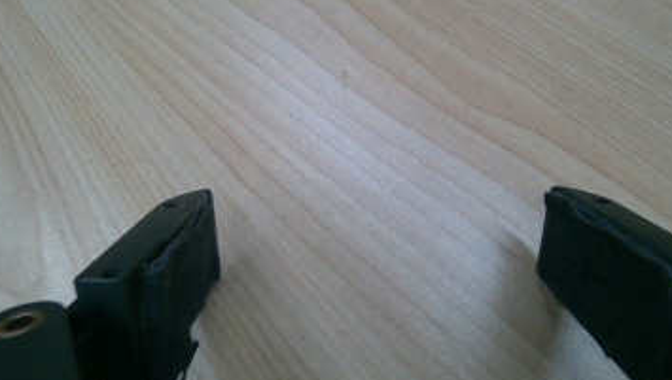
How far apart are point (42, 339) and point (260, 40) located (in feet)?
0.373

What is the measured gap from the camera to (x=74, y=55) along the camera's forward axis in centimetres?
13.7

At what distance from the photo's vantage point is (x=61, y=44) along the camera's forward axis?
0.140m

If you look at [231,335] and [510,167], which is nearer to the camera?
[231,335]

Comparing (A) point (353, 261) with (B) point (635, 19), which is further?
(B) point (635, 19)

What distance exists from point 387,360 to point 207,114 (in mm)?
86

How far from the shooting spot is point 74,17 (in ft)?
0.480

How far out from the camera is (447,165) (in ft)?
0.380

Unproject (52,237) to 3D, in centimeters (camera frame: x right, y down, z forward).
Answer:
(-7.3, 1.2, 10.7)

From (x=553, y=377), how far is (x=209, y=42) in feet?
0.455

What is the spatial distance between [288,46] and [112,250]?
3.82 inches

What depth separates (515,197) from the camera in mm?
111

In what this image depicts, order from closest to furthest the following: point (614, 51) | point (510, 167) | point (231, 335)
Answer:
point (231, 335) → point (510, 167) → point (614, 51)

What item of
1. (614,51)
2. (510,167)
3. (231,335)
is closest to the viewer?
(231,335)

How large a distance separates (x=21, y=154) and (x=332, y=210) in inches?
3.61

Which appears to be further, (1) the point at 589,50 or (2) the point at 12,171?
(1) the point at 589,50

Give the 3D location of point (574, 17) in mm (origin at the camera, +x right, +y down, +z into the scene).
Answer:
(86, -62, 144)

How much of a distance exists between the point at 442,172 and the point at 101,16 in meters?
0.132

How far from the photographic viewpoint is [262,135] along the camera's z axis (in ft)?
0.398

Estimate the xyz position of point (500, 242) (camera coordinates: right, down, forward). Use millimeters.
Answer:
(42, 14, 105)

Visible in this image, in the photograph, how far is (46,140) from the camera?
0.398 feet

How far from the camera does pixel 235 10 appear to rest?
0.147 meters

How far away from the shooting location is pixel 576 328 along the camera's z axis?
0.095 metres
